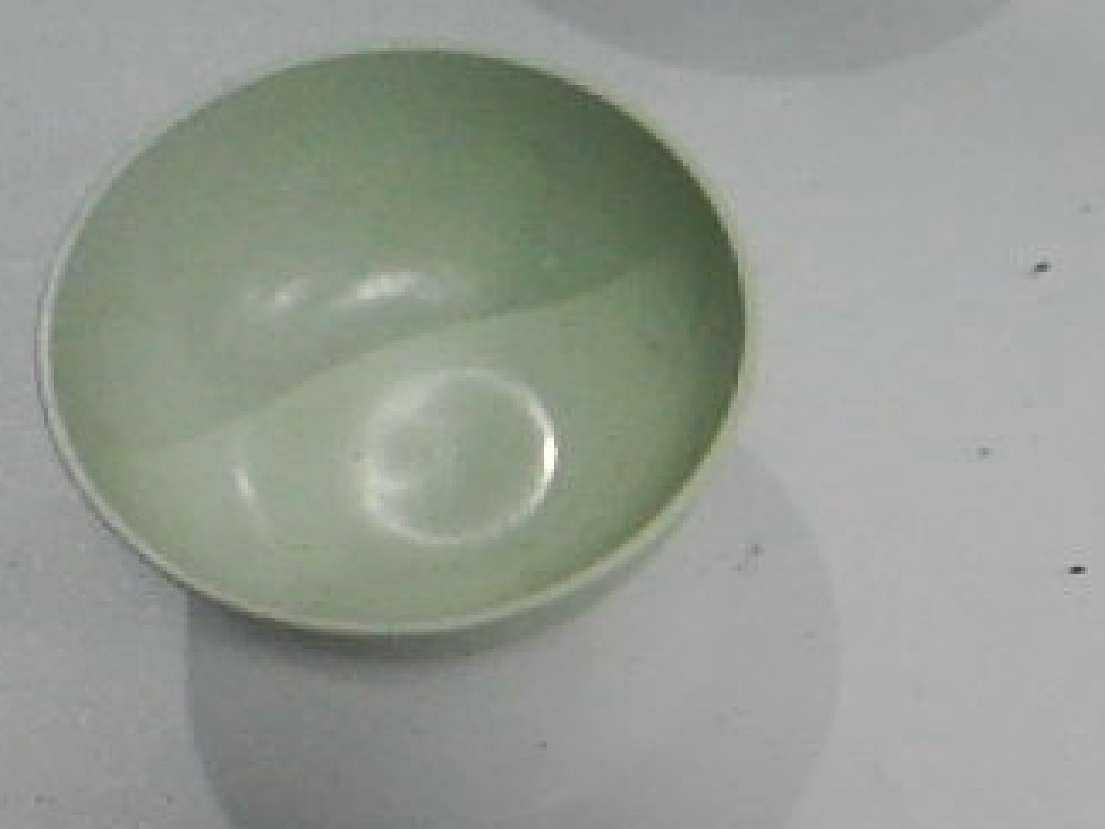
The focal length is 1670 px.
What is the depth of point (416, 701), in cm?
34.8
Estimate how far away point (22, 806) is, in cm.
33.5
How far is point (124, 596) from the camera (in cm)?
35.6
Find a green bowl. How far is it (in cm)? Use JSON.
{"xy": [399, 351], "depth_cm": 38.4}
